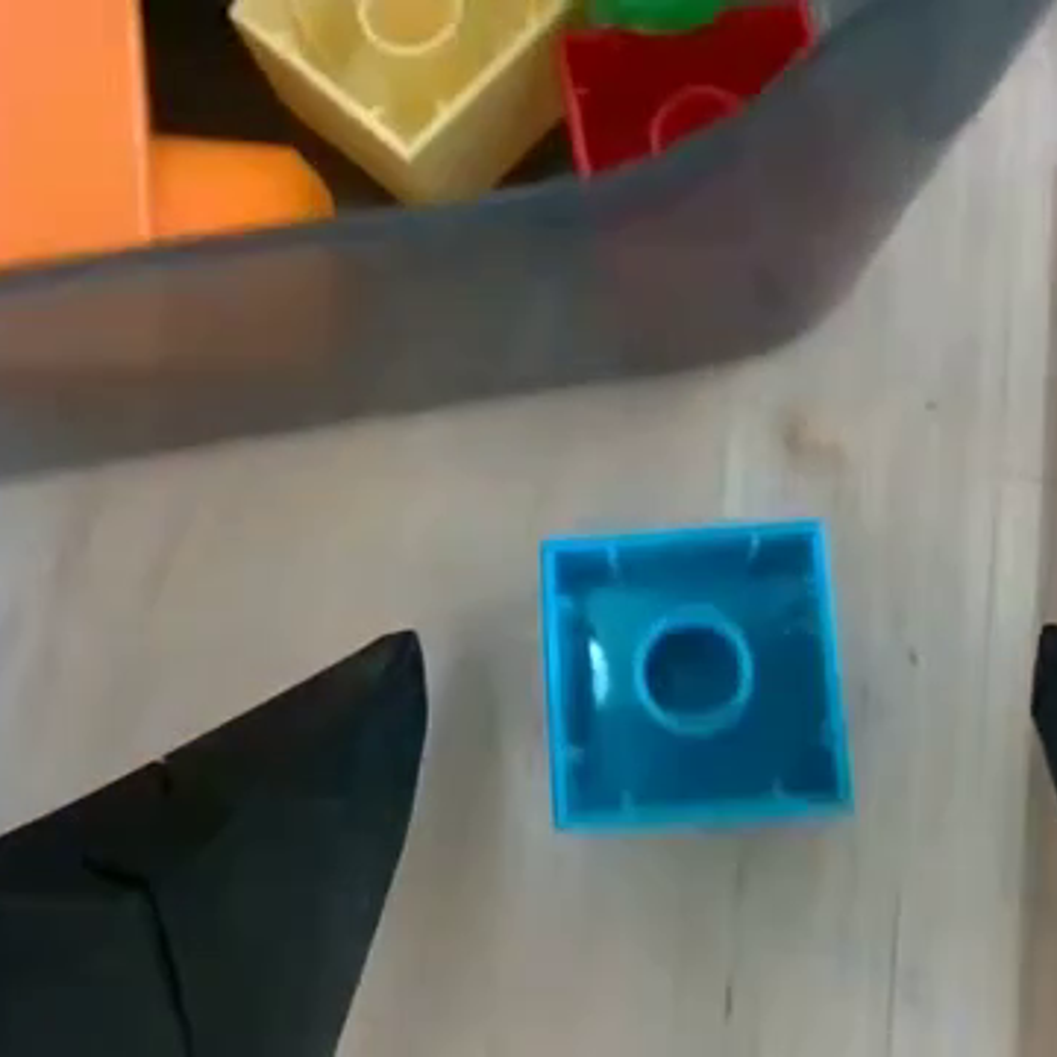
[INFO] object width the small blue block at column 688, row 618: 3.5 cm
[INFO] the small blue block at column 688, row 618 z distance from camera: 11.8 cm
